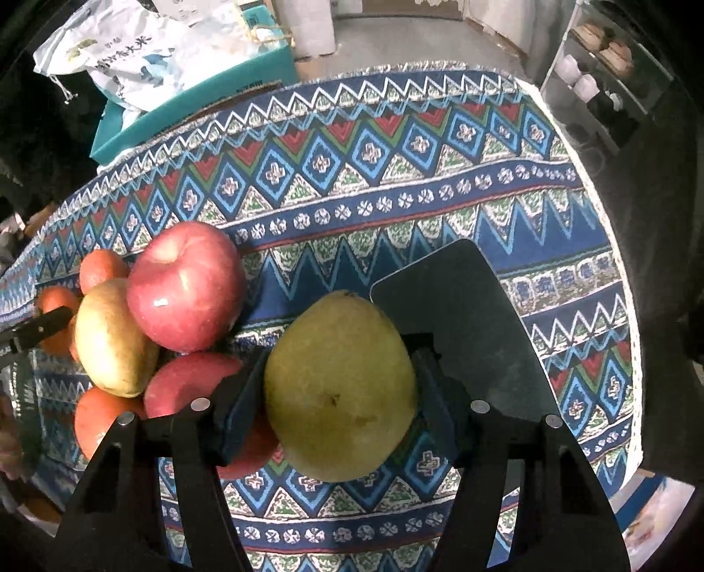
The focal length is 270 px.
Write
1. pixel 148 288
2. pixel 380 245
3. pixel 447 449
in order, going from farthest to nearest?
1. pixel 380 245
2. pixel 148 288
3. pixel 447 449

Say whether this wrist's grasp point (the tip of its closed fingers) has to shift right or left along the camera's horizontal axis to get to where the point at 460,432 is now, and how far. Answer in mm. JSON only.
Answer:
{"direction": "right", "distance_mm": 34}

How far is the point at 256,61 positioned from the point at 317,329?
1.208 feet

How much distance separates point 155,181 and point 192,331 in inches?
6.30

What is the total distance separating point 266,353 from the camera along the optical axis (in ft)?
0.359

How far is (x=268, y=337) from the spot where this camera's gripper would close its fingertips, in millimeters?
59

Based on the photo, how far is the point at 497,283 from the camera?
144mm

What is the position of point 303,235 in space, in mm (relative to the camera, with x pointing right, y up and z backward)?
(-25, 33, -177)

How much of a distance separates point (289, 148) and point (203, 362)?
0.155 m

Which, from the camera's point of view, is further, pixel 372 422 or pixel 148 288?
pixel 148 288

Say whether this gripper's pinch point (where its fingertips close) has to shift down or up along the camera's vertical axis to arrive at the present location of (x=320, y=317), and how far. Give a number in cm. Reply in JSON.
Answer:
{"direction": "up", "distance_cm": 2.4}

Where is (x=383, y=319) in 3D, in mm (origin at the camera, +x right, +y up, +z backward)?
(17, -14, -108)

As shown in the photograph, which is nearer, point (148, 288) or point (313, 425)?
point (313, 425)

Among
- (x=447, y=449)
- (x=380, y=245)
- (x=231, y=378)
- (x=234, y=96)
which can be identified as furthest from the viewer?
(x=234, y=96)

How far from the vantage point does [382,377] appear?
9.0cm

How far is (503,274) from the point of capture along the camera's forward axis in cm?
14.9

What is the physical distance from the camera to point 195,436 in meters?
0.060

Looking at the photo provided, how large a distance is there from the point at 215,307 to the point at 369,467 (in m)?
0.101

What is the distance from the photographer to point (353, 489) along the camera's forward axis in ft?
0.420

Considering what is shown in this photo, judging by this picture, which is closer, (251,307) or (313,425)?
(313,425)

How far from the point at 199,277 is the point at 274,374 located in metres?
0.059

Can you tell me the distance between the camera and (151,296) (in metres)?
0.111

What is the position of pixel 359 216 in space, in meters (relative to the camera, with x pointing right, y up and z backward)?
(0.013, 0.045, -0.175)

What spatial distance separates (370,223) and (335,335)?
99 mm

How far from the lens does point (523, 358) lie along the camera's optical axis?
13.0 centimetres

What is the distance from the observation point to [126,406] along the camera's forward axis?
0.411 feet

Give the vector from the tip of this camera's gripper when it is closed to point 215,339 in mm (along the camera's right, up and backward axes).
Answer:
(-68, 8, -4)
